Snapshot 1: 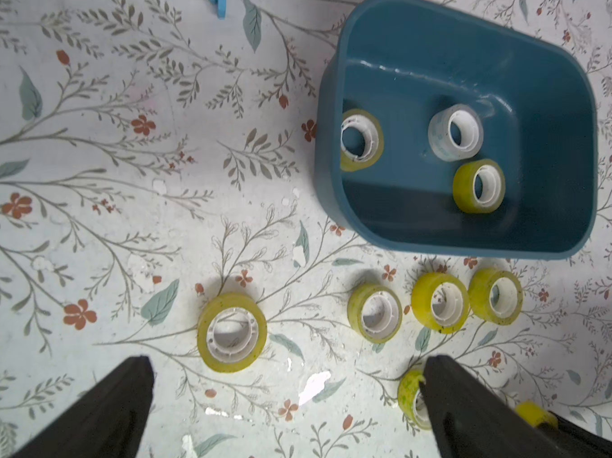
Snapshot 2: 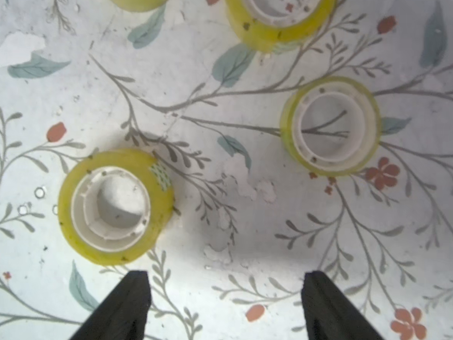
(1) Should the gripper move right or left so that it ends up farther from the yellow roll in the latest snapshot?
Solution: right
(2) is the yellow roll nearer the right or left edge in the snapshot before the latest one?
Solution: right
